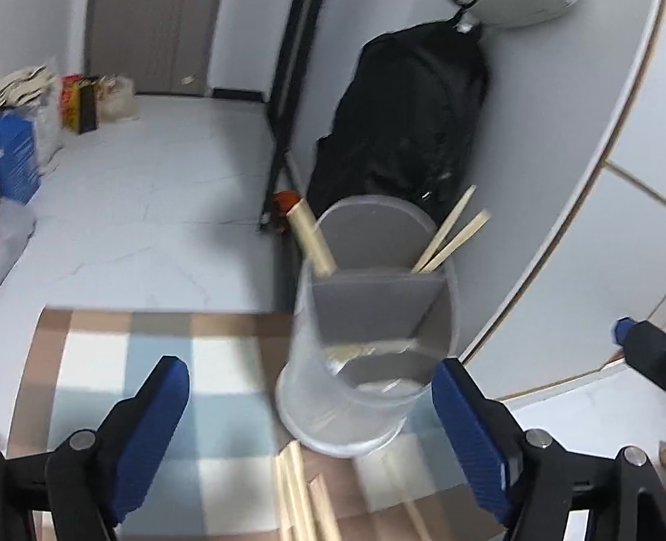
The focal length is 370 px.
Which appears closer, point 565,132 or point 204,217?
point 565,132

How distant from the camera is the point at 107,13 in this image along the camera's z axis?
5.085ft

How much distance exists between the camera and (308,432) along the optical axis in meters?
0.27

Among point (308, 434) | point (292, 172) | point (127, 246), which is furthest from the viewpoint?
point (292, 172)

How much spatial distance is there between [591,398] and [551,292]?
2.956 ft

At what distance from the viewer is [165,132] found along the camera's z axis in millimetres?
1605

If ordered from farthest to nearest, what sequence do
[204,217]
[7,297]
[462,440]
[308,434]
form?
[204,217]
[7,297]
[308,434]
[462,440]

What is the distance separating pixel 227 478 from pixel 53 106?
1480 mm

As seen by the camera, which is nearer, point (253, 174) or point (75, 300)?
point (75, 300)

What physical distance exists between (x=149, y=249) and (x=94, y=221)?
0.806ft

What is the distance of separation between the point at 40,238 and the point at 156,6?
1690mm

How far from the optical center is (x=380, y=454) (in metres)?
0.30

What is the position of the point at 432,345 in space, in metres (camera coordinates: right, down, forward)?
(0.074, 0.055, 0.266)

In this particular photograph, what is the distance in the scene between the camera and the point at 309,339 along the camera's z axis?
0.730 feet

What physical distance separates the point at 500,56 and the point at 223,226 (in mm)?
974

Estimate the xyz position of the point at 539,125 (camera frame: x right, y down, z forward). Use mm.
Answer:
(255, -176, 382)

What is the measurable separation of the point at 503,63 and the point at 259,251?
2.872ft

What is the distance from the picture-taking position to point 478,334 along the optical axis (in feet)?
1.63

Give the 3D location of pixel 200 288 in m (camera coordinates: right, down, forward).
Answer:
(-0.351, 0.047, 0.950)

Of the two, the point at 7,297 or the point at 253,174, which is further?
the point at 253,174

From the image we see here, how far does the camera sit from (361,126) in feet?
1.66

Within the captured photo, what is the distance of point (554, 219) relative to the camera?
0.37 m

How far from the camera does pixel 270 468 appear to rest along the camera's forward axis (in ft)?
0.87
